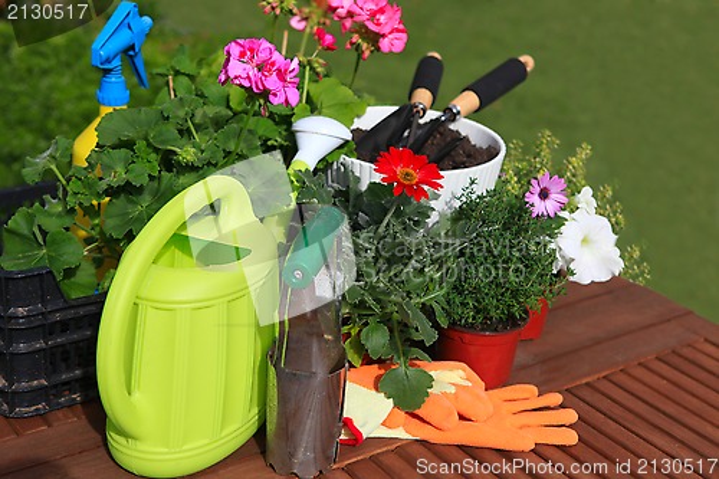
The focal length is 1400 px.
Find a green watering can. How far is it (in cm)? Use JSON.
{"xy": [190, 334], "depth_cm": 130.0}
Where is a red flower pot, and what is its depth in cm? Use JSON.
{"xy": [481, 351], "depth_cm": 148.6}
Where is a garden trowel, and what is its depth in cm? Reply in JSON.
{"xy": [476, 98], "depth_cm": 165.9}
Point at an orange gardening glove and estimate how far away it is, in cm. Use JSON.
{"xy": [472, 417], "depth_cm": 143.6}
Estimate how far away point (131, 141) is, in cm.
148.6
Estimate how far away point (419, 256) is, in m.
1.431
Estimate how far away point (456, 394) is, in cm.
144.3
